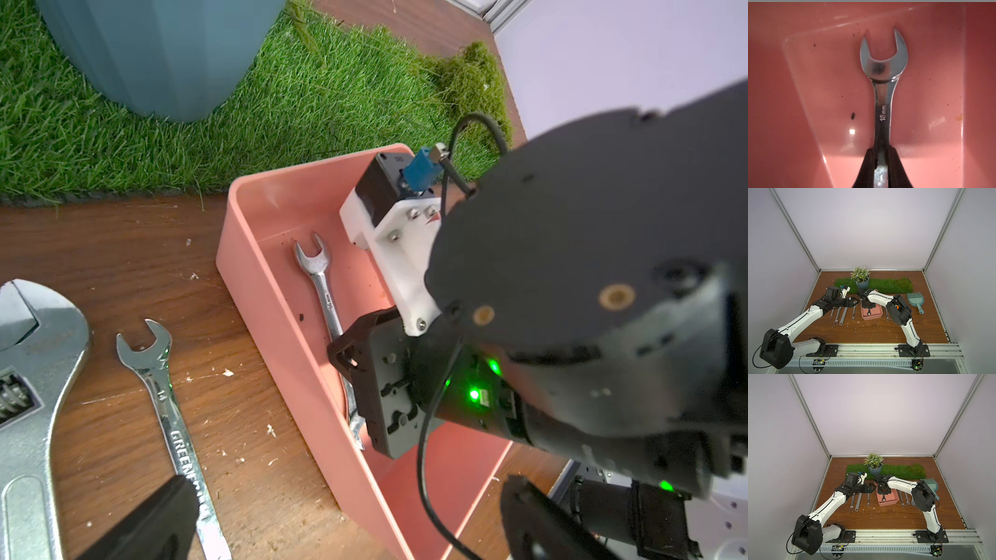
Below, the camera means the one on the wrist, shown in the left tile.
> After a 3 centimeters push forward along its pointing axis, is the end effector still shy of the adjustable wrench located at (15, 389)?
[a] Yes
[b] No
[a] Yes
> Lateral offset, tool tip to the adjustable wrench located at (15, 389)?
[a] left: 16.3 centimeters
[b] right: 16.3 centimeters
[a] left: 16.3 centimeters
